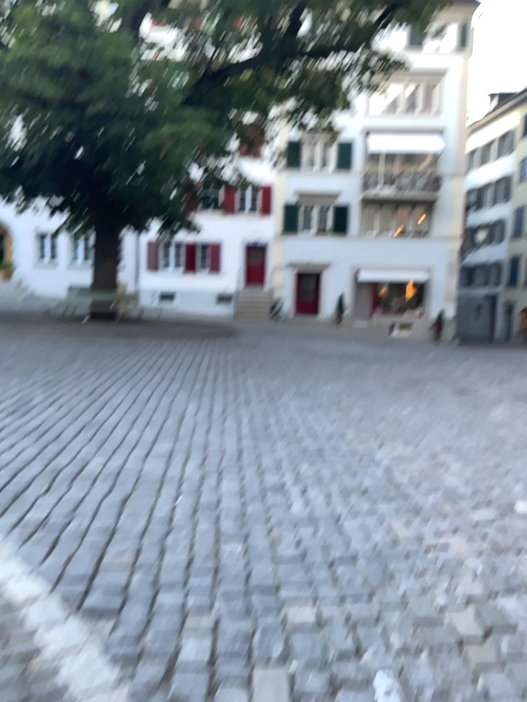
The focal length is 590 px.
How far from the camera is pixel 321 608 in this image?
2.40m

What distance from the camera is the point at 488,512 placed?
346 cm

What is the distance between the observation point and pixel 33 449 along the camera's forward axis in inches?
169

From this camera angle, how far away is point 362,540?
10.0 ft

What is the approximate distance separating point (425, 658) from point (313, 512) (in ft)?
4.32

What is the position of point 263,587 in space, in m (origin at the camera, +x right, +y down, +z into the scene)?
(0.00, 1.06, 2.55)

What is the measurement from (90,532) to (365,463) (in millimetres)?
2105

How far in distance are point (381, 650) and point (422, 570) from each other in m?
0.70

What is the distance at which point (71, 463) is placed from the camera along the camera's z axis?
13.2 ft

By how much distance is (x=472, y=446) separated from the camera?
480 cm

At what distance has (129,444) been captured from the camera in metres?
4.50

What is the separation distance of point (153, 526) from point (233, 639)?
1061 mm

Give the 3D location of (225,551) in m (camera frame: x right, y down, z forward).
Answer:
(-0.18, 1.02, 2.87)

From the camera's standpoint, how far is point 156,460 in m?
4.17

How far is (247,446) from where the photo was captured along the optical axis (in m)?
4.60

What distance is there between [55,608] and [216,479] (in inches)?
63.7

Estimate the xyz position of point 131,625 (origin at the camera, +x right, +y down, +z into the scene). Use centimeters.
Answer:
(-49, 107, 222)
